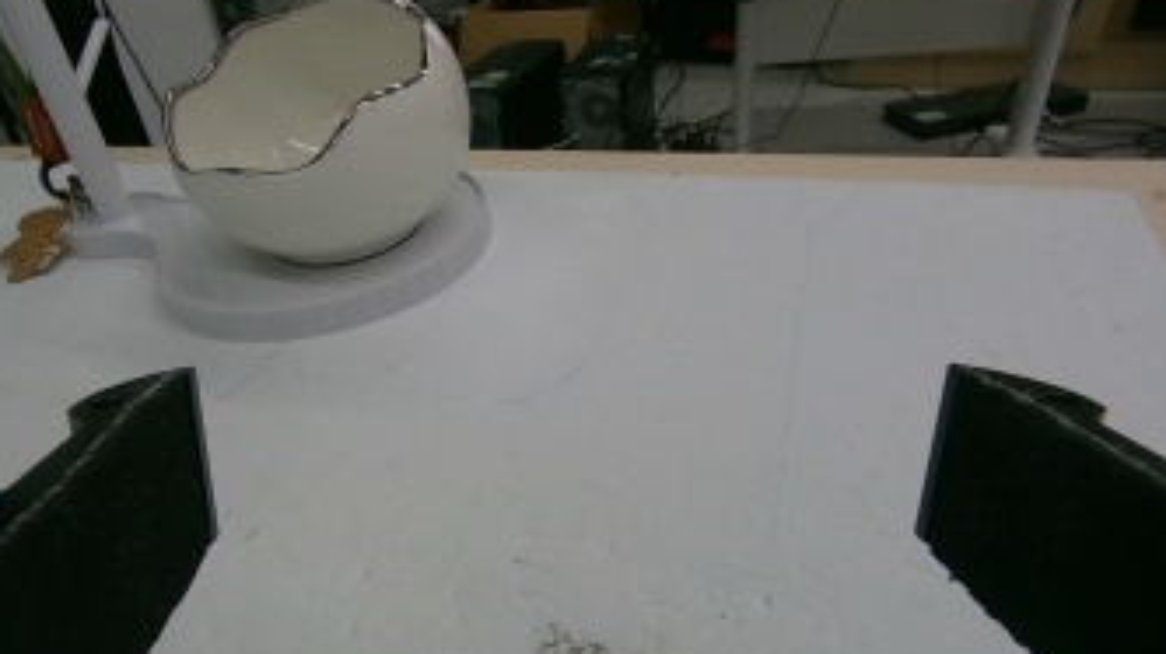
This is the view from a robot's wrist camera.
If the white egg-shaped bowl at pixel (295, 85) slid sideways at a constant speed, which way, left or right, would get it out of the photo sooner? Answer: Left
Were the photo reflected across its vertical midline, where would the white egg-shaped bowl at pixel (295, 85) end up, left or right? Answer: Right
